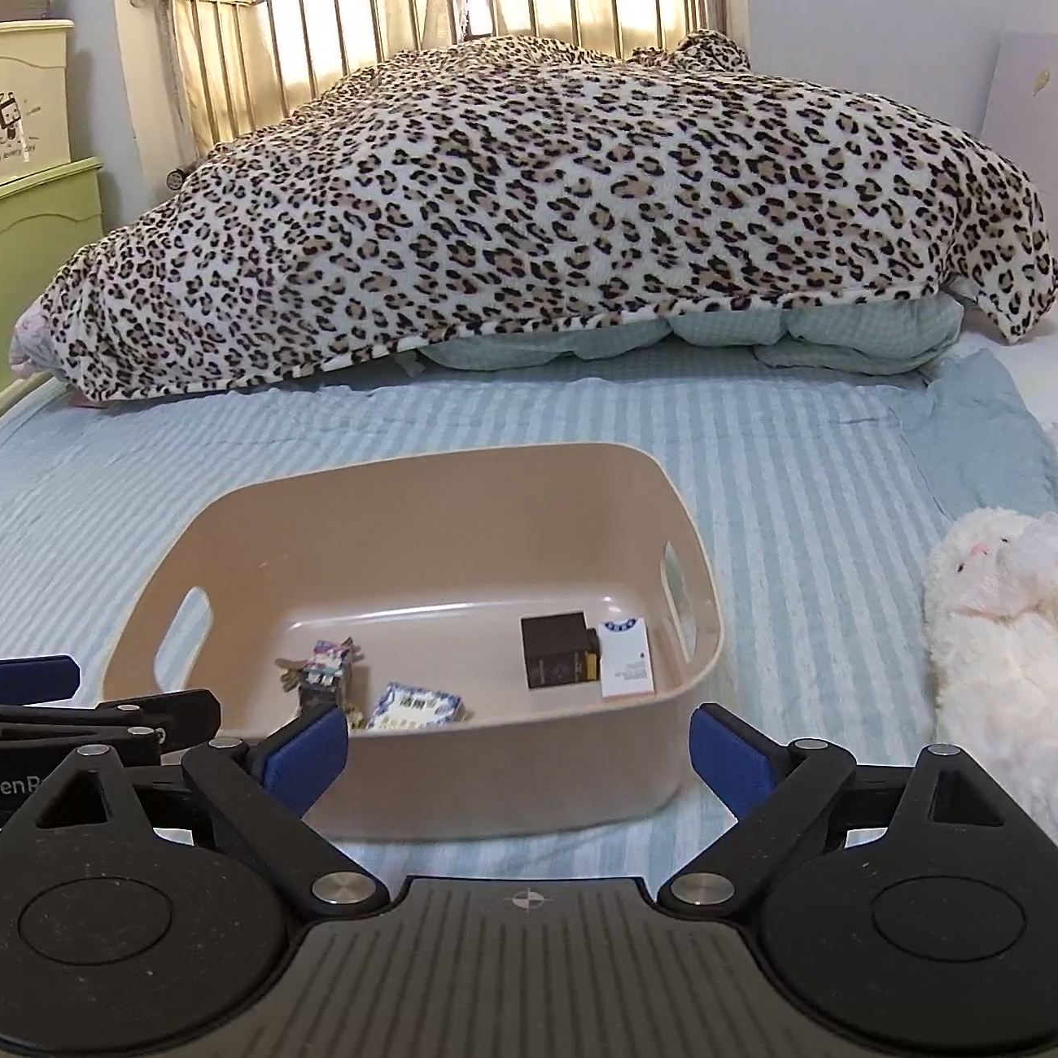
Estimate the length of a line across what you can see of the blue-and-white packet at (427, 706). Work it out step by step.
Actual size ≈ 5.2 cm
Edges: (374, 706), (464, 706)
Apparent size = 464 − 374 = 90 px
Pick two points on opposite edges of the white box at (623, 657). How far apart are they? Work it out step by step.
Actual size ≈ 3.0 cm
Edges: (600, 661), (649, 654)
Apparent size = √((649 − 600)² + (661 − 654)²) = 49 px
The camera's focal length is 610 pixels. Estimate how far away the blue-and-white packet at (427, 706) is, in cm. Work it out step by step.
Distance = focal length × actual size ÷ apparent size = 610 × 5.2 ÷ 90 = 35.2 cm
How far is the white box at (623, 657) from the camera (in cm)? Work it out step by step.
Distance = focal length × actual size ÷ apparent size = 610 × 3.0 ÷ 49 = 37.3 cm
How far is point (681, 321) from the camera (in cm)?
66.3
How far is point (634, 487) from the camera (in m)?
0.359
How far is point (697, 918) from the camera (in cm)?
5.4
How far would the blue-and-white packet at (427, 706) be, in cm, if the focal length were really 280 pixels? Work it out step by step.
Distance = focal length × actual size ÷ apparent size = 280 × 5.2 ÷ 90 = 16.2 cm
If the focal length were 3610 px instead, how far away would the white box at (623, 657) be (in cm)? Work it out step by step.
Distance = focal length × actual size ÷ apparent size = 3610 × 3.0 ÷ 49 = 221.0 cm
